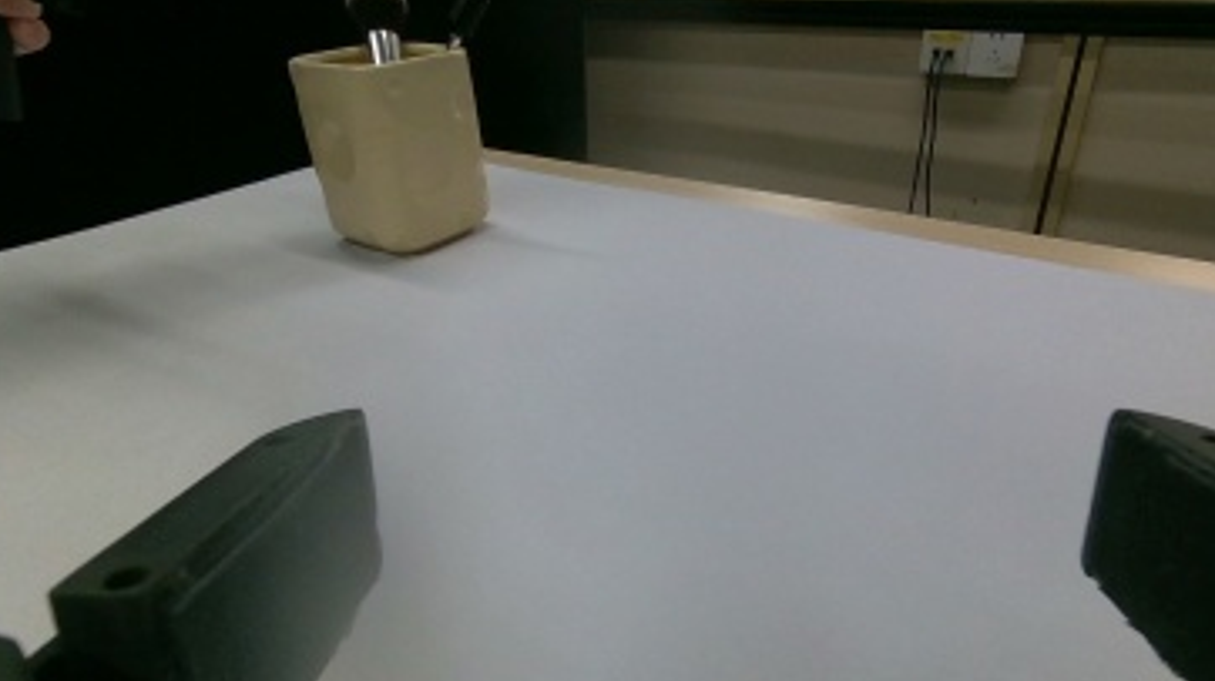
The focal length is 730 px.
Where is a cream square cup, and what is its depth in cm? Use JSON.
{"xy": [384, 112], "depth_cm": 39.5}
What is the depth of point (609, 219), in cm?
48.4
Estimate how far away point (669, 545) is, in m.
0.226
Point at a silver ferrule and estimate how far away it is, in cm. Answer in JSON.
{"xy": [384, 48], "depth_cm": 42.0}
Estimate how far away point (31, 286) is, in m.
0.423
